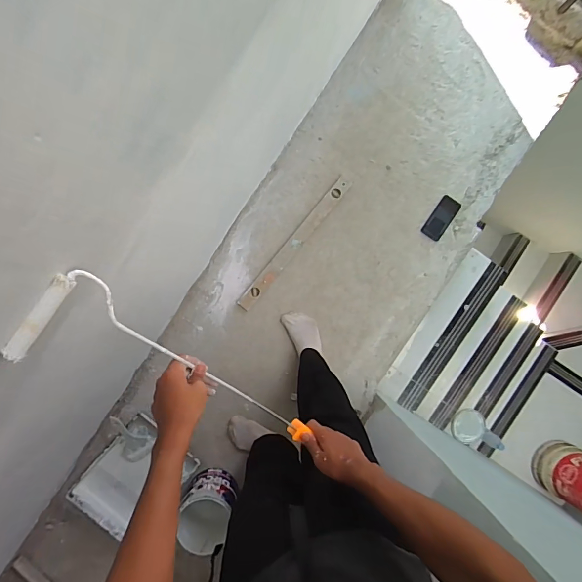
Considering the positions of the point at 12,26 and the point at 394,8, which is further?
the point at 394,8

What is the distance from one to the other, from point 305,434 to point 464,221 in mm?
1146

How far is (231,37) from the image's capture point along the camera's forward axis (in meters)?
0.510

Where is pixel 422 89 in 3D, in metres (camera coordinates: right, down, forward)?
(0.507, -0.780, 1.483)

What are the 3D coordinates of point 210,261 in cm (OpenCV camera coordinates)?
(-29.6, -11.0, 140.7)

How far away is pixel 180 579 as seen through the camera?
144.3 centimetres

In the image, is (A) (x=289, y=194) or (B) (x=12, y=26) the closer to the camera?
(B) (x=12, y=26)

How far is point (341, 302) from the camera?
1446mm

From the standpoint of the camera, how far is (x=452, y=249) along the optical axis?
1468 millimetres

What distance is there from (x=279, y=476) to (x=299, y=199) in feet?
3.063

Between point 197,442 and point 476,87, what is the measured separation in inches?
66.53

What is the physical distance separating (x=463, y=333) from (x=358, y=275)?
622 mm

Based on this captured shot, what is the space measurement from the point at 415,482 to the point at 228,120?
37.77 inches

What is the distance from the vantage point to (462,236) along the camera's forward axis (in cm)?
147.4

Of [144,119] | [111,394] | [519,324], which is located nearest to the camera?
[144,119]

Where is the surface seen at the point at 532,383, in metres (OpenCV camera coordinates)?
(1.542, 0.589, 2.454)

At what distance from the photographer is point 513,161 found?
4.956 ft

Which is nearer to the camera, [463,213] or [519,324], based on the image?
[463,213]

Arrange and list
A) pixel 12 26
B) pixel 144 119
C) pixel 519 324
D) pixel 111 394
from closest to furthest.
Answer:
1. pixel 12 26
2. pixel 144 119
3. pixel 111 394
4. pixel 519 324

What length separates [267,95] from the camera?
0.841m

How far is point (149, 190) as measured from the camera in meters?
0.575

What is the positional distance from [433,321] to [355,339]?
0.432 meters

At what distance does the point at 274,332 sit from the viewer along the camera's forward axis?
1.413 meters
